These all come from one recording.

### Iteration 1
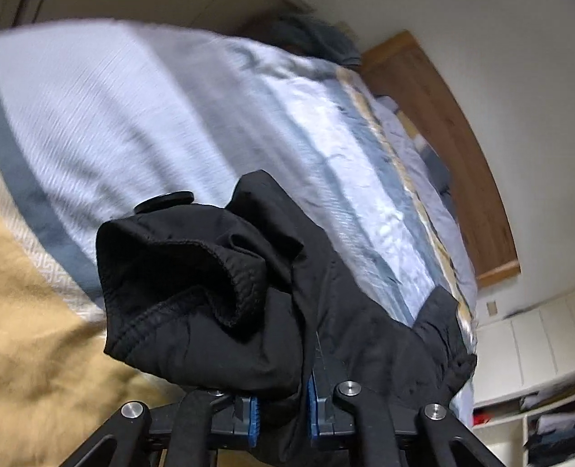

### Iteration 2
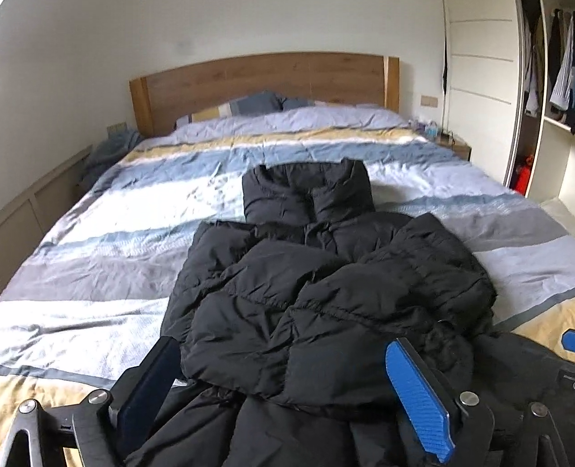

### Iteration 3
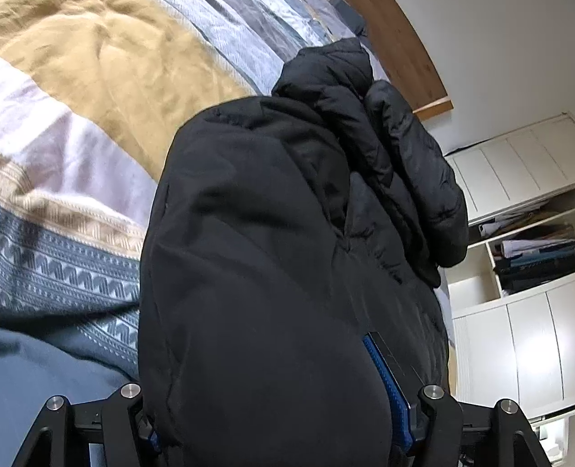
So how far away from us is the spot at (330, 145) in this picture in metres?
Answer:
0.224 m
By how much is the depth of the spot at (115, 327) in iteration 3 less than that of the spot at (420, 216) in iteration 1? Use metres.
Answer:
1.012 m
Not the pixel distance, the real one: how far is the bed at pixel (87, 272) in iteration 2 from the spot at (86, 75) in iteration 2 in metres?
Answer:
1.825 m
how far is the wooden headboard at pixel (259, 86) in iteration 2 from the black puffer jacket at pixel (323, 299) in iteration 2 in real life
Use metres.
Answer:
1.749 m
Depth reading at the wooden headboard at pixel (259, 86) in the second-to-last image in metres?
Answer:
1.665 m
